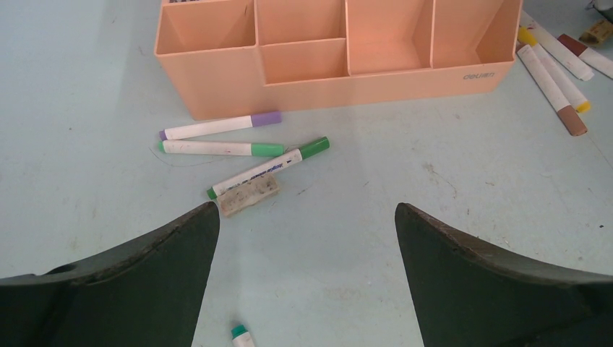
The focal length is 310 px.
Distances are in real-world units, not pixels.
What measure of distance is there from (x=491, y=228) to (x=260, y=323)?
0.210 metres

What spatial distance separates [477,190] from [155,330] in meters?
0.280

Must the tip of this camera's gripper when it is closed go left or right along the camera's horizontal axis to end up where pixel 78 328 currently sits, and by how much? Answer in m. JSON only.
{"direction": "left", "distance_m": 0.044}

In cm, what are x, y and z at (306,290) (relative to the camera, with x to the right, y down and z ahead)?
(-0.1, 9.3, 24.9)

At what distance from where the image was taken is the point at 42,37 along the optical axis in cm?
38.4

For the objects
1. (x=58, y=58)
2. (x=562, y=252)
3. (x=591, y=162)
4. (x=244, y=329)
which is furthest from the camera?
(x=58, y=58)

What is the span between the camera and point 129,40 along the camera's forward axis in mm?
379

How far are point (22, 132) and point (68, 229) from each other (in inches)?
5.28

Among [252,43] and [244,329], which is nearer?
[244,329]

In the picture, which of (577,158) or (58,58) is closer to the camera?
(577,158)

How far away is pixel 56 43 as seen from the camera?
0.380 meters

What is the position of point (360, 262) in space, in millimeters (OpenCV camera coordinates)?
(44, 73, 258)

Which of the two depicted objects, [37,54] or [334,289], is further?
[37,54]

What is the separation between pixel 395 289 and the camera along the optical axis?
0.814ft

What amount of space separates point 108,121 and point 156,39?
126mm

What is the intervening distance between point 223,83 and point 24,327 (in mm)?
253

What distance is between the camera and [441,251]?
0.100 metres

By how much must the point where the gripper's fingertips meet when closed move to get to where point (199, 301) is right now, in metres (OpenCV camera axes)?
(-0.043, 0.034, -0.022)

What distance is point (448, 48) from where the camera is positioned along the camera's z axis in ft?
1.147

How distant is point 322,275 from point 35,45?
1.444 ft

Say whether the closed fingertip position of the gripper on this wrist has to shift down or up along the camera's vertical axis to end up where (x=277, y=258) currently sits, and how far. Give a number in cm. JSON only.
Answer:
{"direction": "down", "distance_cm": 5.3}

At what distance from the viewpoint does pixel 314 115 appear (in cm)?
32.4

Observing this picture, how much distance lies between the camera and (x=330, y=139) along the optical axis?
1.019 ft

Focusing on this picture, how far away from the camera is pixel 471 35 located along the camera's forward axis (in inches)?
13.22

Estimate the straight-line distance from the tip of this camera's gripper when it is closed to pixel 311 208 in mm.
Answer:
131

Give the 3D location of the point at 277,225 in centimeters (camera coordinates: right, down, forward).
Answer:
(-2.7, 4.4, 27.3)

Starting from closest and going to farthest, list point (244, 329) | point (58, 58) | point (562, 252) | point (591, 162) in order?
point (244, 329) → point (562, 252) → point (591, 162) → point (58, 58)
